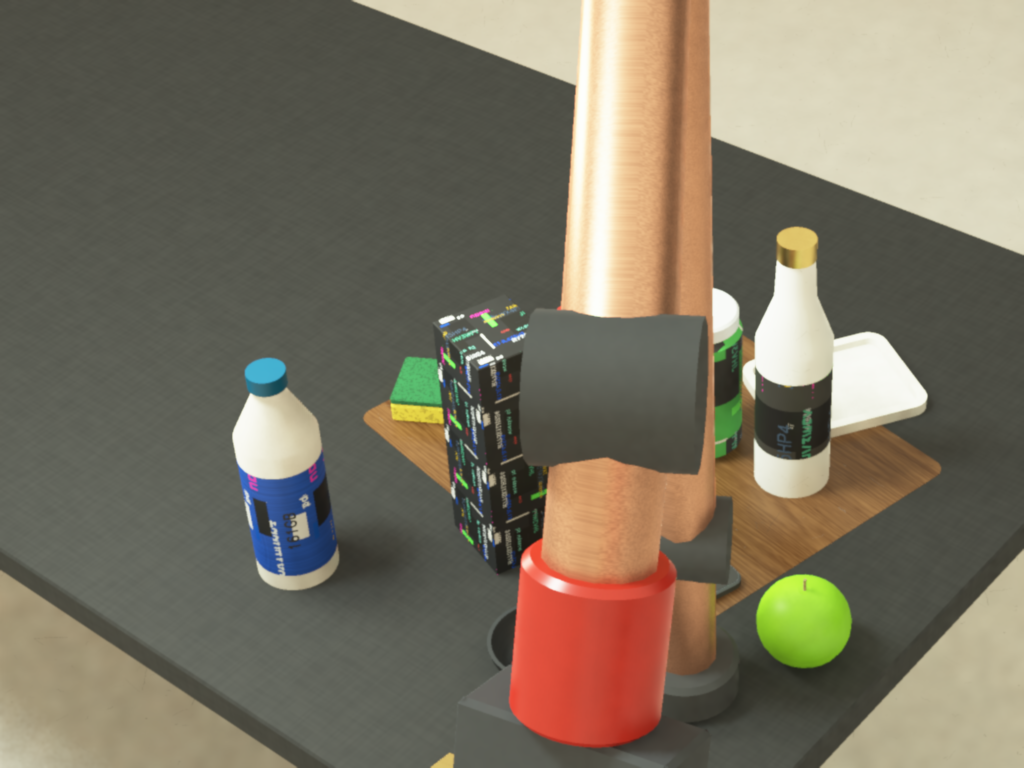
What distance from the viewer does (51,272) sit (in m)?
2.00

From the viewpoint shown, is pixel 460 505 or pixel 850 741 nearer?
pixel 460 505

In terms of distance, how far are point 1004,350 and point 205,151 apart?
835mm

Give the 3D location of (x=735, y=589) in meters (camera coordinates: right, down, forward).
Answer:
(0.170, 0.156, 1.611)

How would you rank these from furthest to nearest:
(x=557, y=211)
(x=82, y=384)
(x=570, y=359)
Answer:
(x=557, y=211) > (x=82, y=384) > (x=570, y=359)

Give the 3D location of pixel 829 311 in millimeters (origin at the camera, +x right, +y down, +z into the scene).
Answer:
(282, -64, 1879)

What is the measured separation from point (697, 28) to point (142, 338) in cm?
88.5

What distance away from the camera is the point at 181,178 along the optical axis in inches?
83.44

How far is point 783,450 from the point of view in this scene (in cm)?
166.1

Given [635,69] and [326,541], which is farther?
[326,541]

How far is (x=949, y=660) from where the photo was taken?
8.289 ft

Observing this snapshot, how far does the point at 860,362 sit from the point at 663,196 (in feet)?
3.34

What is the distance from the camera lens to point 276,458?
1561mm

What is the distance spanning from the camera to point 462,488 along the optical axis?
164.1cm

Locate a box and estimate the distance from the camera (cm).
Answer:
(489, 431), 155.4 cm

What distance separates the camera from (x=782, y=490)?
66.44 inches

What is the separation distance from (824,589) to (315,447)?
0.39 metres

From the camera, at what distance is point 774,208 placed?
2.01 m
